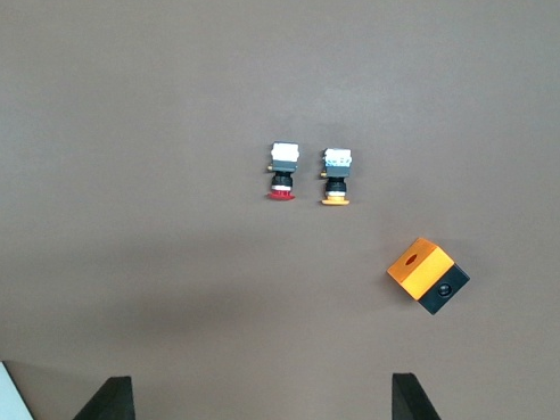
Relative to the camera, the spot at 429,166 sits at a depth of 25 inches.
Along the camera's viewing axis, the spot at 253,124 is 25 inches out.
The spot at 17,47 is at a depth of 24 inches.
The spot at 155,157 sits 25 inches from the camera.
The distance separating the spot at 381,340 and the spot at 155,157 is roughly 17 inches.
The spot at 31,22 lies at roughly 24 inches from the camera.
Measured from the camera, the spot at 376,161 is 25 inches away.
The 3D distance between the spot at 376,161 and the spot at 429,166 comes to 3 inches.
